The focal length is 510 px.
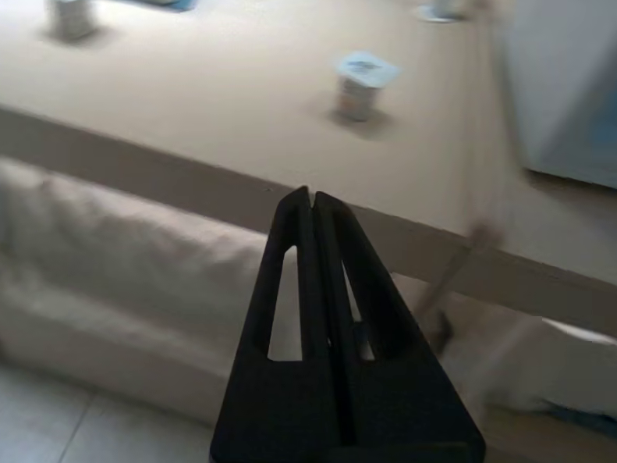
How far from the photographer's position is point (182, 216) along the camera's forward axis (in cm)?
88.9

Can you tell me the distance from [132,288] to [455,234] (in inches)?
24.80

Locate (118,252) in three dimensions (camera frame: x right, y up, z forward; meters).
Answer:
(-0.349, -0.038, 0.905)

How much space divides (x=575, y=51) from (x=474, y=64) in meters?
0.205

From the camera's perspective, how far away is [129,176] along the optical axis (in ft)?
1.937

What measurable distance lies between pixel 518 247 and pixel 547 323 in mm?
327

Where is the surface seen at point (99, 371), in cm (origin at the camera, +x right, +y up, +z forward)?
(-46.4, -30.9, 109.0)

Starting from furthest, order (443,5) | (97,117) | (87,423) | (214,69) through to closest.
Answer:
(87,423) → (443,5) → (214,69) → (97,117)

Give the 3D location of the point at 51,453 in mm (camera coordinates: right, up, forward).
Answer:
(-587, -507, 1114)

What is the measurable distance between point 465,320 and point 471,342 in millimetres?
41

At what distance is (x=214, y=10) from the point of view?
764 millimetres

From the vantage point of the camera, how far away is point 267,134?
1.970 feet

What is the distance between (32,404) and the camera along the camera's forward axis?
1.163 metres

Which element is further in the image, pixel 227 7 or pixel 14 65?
pixel 227 7

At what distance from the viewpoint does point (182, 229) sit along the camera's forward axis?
88.5 centimetres

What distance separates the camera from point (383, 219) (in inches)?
22.04

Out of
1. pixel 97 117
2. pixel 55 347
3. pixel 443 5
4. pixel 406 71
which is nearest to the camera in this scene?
pixel 97 117

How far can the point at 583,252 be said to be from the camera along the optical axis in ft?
1.885

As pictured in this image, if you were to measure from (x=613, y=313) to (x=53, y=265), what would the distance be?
90.1 cm

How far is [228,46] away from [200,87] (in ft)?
0.346

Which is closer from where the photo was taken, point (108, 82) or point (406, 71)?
point (108, 82)

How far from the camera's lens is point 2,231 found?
0.919 meters
